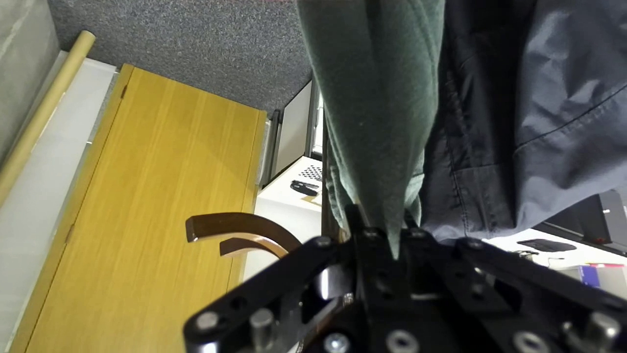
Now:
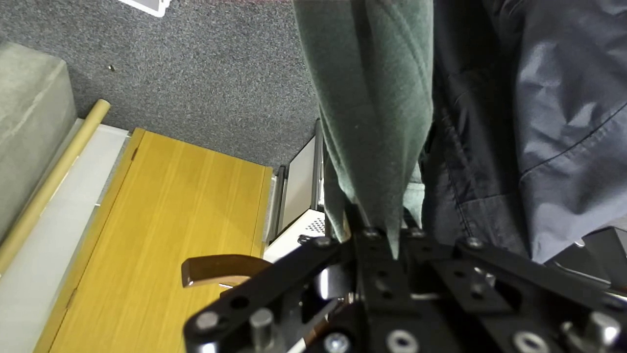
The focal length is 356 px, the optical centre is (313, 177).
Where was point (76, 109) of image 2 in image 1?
[59, 40]
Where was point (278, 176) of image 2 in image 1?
[273, 121]
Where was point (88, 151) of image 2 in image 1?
[76, 87]
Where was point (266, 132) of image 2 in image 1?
[260, 73]
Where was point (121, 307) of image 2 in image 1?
[118, 243]
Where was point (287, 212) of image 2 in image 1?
[281, 157]
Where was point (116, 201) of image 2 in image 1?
[107, 140]
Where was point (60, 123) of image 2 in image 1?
[42, 55]
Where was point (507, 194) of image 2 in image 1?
[500, 164]
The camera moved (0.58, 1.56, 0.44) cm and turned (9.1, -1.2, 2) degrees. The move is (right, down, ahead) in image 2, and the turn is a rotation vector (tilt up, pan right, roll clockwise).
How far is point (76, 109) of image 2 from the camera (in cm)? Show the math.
Match in image 1: (59, 40)
Lens distortion: small
Without the rotation = (59, 40) rotated by (-9.1, 1.2, -2) degrees = (77, 111)
Shift in y = 111 - 109 = 2 px, too small to triangulate
Estimated depth ≈ 231.3 cm
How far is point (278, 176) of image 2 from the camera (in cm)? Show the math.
Match in image 1: (273, 121)
Lens distortion: small
Without the rotation = (273, 121) rotated by (-9.1, 1.2, -2) degrees = (280, 179)
Shift in y = 179 - 176 = 3 px, too small to triangulate
Estimated depth ≈ 251.3 cm
